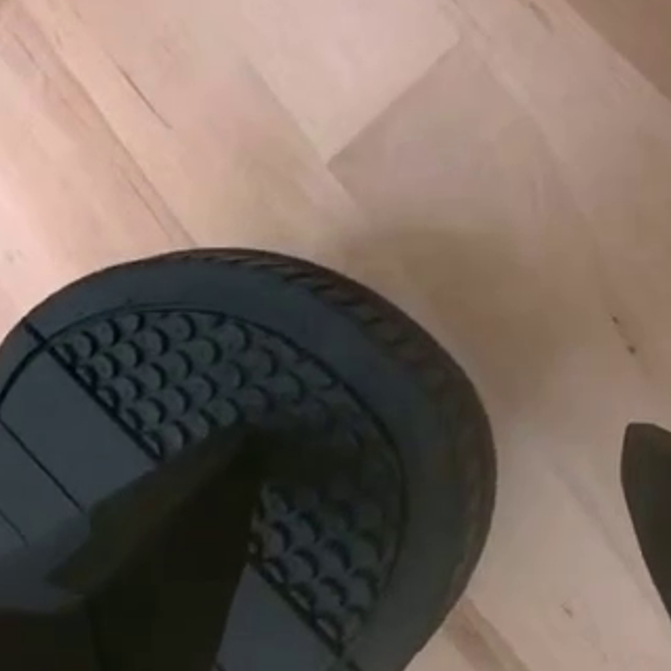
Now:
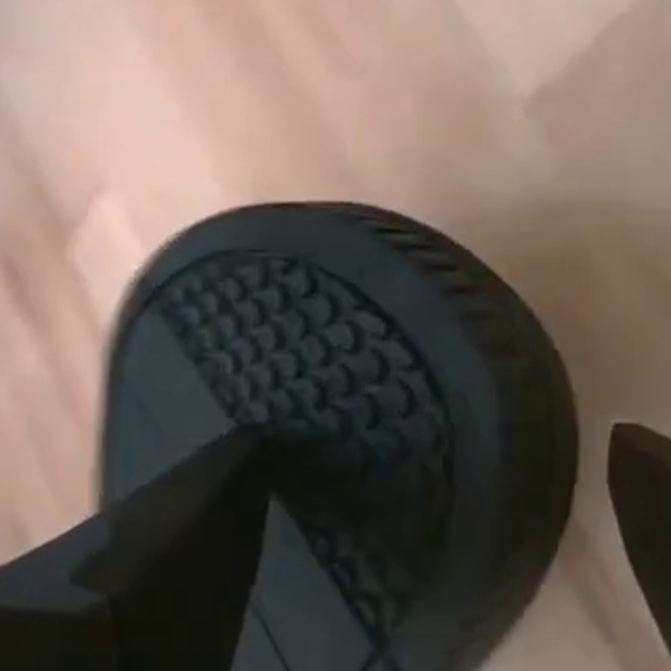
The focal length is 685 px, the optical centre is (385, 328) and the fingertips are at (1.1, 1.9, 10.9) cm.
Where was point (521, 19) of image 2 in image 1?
[320, 90]
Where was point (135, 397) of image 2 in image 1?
[21, 444]
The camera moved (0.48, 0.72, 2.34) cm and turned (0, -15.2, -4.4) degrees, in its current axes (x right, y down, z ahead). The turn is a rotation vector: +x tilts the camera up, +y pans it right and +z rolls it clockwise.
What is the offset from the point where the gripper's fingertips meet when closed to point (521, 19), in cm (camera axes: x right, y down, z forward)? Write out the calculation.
Same point in image 1: (320, 90)
Lens distortion: small
Corrected for the turn = (320, 90) rotated by (0, 15.2, 4.4) degrees = (522, 89)
Shift in y = 89 - 19 = 70 px
Pixels from centre = 89 - 328 = -239 px
Depth = (focal length * move down - pixels from centre * move ahead) / shift = (685 * 0.72 - (-239) * 2.34) / 70 = (493.2 - (-559.26)) / 70 = 1052.46 / 70 = 15.0 cm
Right of the camera = (x - centre x) * depth / focal length = (521 - 385) * 15.0 / 685 = 3.0 cm
Down from the camera = (y - centre y) * depth / focal length = (19 - 328) * 15.0 / 685 = -6.8 cm
From the fingertips = (right, down, depth) - fingertips = (3.0, -6.8, 15.0) - (1.1, 1.9, 10.9) = (1.9, -8.7, 4.1) cm
Between the fingers? no
